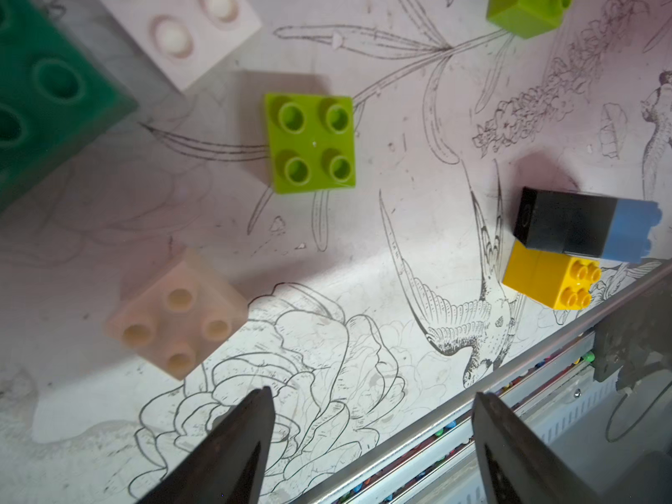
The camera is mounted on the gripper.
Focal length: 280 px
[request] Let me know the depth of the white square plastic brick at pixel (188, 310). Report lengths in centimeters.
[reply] 9.9 centimeters
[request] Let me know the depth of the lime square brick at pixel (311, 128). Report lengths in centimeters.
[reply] 10.1 centimeters
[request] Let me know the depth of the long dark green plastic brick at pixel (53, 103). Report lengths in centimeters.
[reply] 7.2 centimeters
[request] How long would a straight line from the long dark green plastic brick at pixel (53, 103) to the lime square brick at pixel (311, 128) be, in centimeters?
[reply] 6.6 centimeters
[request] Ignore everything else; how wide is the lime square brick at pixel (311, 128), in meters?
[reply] 0.031 meters
